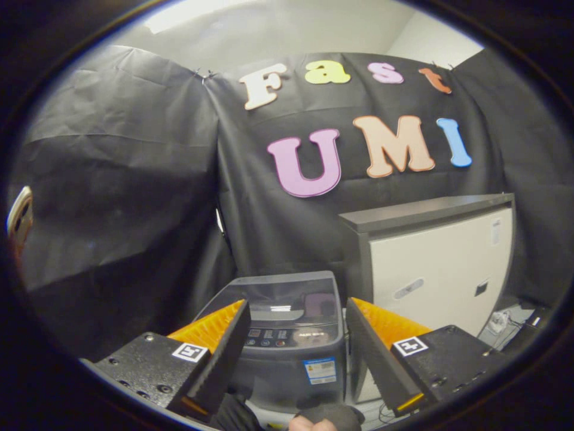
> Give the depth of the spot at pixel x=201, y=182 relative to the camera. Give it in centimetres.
60.8 cm
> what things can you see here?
there's a grey top-loading washing machine, a white and grey cabinet, colourful letters on a black backdrop, and two gripper fingers with orange parts and square markers.
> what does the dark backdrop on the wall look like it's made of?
it looks like black fabric, with visible creases and folds.
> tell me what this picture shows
it's a fisheye view from a gripper facing a washing machine and a cabinet, with colourful letters spelling "fast umi" on a black backdrop behind them.
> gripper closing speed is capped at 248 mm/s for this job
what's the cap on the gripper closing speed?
248 mm/s
